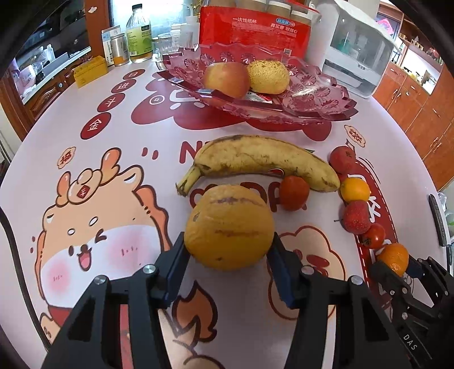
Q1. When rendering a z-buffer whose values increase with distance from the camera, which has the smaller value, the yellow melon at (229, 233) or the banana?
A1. the yellow melon

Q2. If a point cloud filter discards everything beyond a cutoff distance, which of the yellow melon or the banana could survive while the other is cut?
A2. the yellow melon

